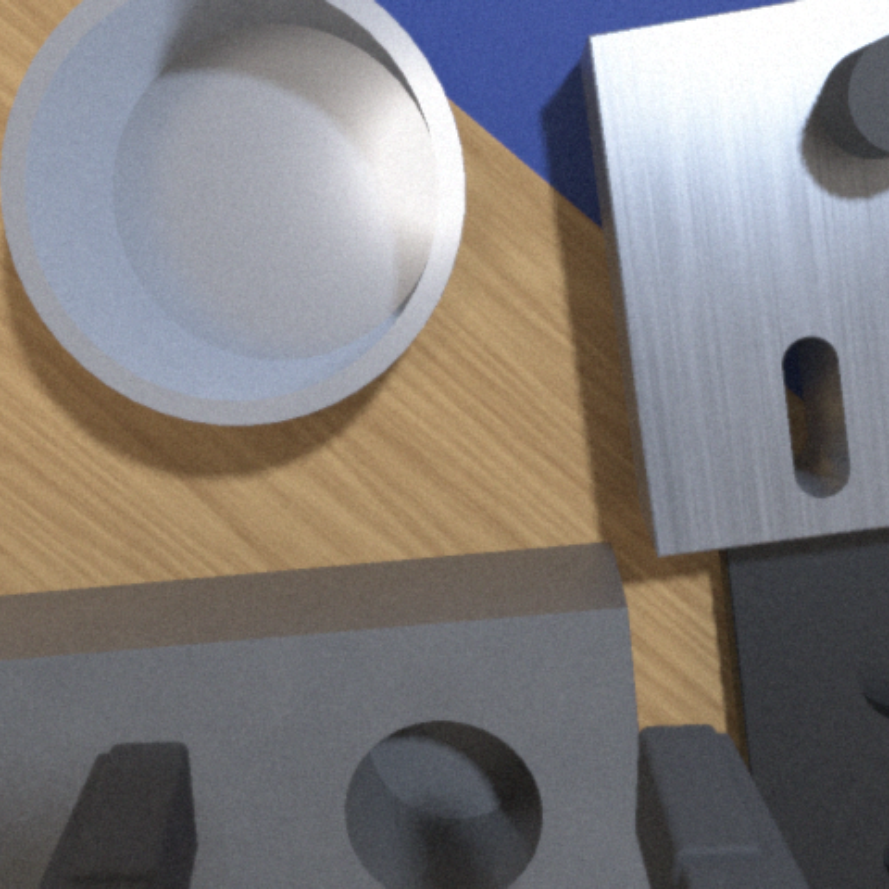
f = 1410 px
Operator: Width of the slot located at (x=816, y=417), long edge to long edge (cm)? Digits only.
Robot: 1.1
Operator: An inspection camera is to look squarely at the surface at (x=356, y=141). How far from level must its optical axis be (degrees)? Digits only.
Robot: 90
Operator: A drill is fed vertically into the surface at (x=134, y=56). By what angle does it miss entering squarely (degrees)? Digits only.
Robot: 86
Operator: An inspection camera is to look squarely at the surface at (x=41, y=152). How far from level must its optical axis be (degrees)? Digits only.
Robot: 1
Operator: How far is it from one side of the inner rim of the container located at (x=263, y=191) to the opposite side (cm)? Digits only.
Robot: 7.9
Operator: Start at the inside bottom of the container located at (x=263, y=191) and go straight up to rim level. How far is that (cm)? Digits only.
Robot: 5.0
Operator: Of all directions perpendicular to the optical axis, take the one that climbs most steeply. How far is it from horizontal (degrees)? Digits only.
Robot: 10
